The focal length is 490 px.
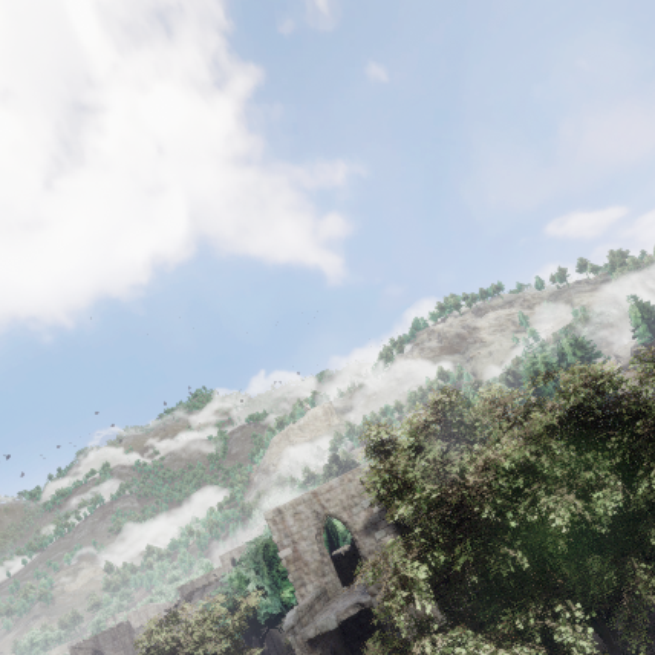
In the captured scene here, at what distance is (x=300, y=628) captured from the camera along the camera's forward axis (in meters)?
18.0

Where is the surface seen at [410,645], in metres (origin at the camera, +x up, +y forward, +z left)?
(-7.75, 10.77, -2.02)

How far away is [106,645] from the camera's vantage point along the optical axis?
55826mm

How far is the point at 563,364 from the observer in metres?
48.1

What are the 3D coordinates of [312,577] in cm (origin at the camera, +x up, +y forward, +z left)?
(-1287, 2353, 68)

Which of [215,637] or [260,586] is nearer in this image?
[215,637]

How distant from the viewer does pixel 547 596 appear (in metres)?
9.67

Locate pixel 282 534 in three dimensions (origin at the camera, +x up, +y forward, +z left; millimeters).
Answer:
(-10986, 24543, 2255)

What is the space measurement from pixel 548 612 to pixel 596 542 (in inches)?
80.4

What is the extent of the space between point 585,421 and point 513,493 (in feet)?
8.27

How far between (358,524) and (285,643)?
31864mm

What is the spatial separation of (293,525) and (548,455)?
59.8 feet

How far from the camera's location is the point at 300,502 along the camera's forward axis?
2487 centimetres

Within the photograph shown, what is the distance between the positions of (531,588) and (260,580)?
27594mm

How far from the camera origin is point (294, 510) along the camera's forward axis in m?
24.8

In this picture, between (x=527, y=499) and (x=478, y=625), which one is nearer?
(x=527, y=499)

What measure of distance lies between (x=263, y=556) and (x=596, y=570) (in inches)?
1208

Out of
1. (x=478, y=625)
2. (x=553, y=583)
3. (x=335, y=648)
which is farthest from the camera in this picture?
(x=335, y=648)

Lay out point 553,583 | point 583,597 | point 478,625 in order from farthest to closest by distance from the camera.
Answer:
point 478,625 > point 553,583 > point 583,597

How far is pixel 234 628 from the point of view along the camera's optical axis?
24575mm

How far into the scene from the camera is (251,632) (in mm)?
36528

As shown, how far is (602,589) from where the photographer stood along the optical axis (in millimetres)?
9168

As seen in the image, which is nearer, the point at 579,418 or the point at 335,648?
the point at 579,418
